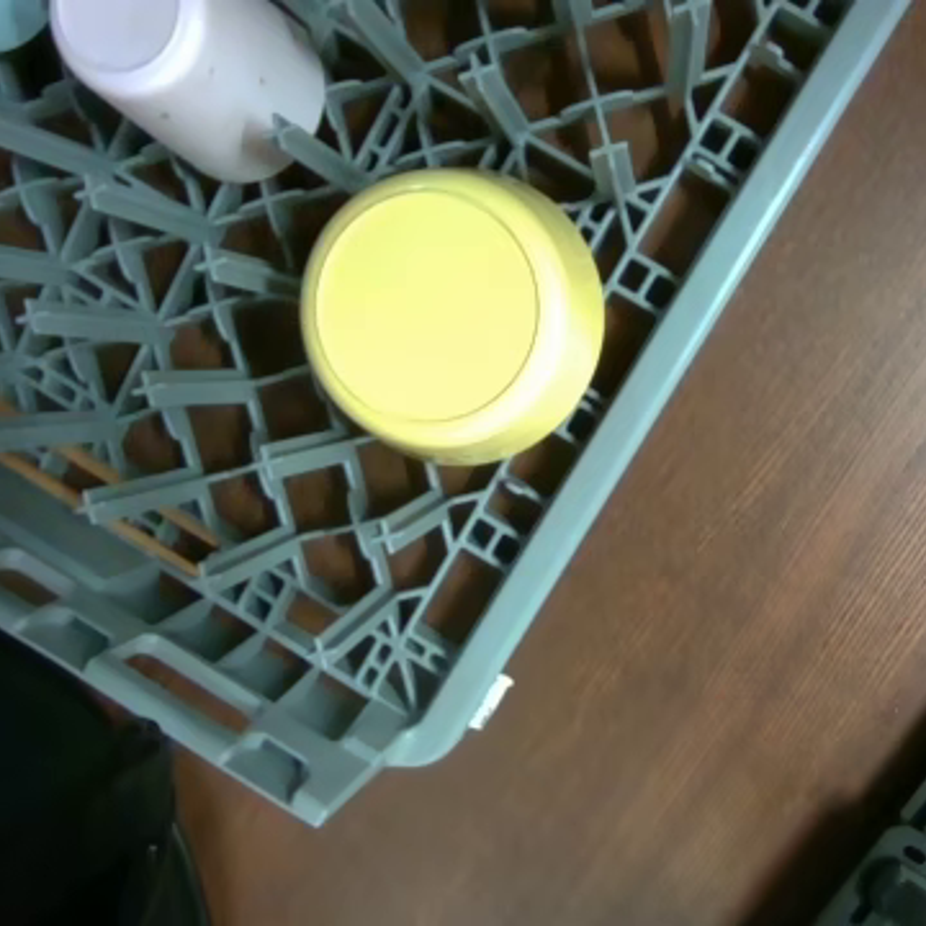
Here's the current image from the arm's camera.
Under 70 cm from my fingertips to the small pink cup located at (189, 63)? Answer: Yes.
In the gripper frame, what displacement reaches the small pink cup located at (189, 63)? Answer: Left: 12.9 cm, up: 7.7 cm and forward: 23.9 cm.
